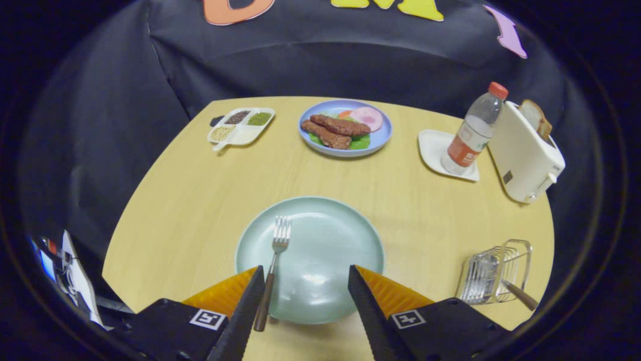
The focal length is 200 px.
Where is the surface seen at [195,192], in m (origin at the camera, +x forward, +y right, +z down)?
(0.349, -0.261, 0.028)

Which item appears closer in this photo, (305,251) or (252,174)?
(305,251)

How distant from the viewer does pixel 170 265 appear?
24.0cm

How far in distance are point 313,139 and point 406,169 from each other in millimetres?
204

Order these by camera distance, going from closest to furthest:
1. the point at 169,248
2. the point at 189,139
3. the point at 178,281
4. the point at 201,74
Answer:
the point at 178,281, the point at 169,248, the point at 189,139, the point at 201,74

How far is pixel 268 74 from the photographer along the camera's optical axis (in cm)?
59.9

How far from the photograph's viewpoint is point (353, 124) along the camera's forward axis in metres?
0.414

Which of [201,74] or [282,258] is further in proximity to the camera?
[201,74]

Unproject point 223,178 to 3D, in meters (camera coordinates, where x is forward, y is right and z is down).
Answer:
(0.371, -0.201, -0.005)

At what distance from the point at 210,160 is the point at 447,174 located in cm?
52.8

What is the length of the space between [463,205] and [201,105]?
3.419ft

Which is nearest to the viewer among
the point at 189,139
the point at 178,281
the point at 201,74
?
the point at 178,281

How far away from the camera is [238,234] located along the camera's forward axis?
0.959ft

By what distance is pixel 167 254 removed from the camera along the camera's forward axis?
0.253 meters

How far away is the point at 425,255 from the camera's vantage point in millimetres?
253

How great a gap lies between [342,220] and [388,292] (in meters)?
0.199

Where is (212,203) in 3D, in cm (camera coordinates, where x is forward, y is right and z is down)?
(33.3, -20.7, 4.9)

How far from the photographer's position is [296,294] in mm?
223

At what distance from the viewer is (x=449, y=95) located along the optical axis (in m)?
0.510

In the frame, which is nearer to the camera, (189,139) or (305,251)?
(305,251)

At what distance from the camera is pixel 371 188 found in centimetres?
34.5

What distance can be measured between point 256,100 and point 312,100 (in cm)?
19.7

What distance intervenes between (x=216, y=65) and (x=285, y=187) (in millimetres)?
663
